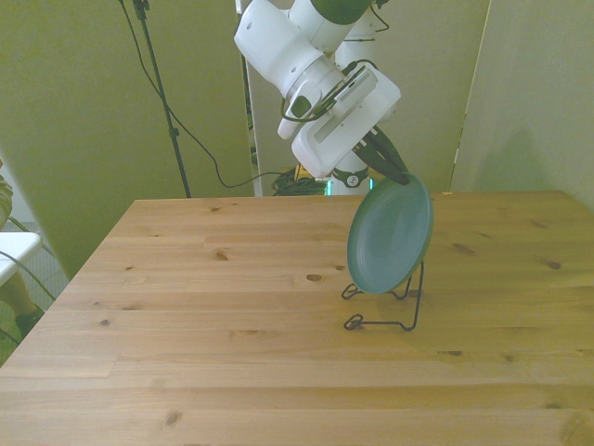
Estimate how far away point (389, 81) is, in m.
0.56
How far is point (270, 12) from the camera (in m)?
0.51
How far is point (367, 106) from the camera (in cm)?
54.9
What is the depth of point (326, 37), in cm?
54.7
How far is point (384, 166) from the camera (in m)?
0.55
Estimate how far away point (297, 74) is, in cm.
51.1
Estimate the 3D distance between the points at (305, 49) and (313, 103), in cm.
7.8
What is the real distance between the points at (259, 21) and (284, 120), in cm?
13.9
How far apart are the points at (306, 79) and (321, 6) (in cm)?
10.5
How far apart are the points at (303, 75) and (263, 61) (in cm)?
6.5
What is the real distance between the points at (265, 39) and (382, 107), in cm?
19.9
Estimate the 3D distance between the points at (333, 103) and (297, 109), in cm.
5.8
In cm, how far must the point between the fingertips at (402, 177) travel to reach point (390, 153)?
4.4
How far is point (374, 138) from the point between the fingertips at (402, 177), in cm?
7.6
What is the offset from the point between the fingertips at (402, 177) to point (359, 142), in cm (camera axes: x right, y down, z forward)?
-7.1, -5.1, -2.2
